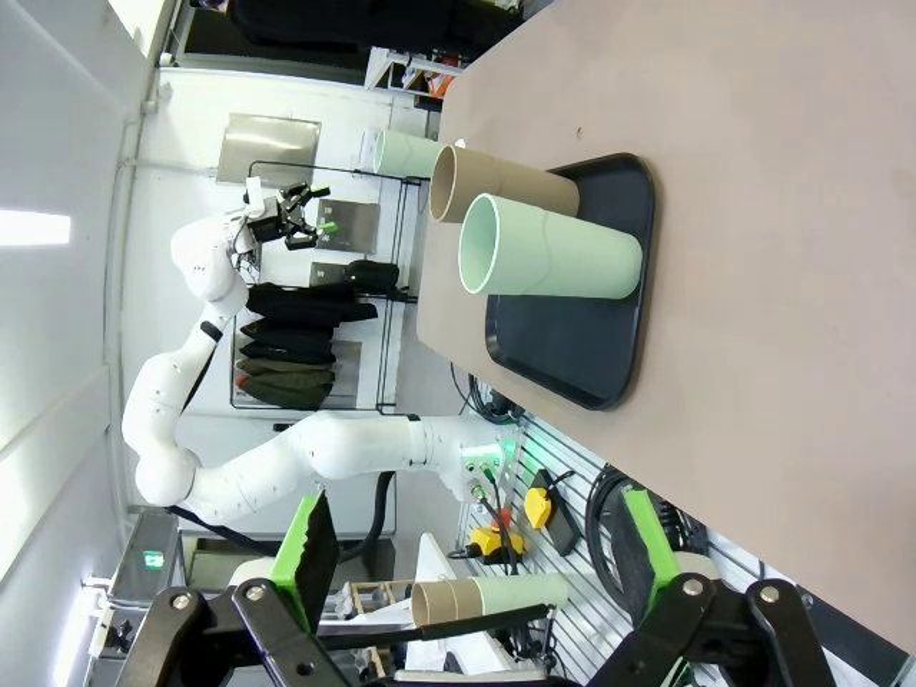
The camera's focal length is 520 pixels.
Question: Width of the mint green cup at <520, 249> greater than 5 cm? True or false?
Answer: True.

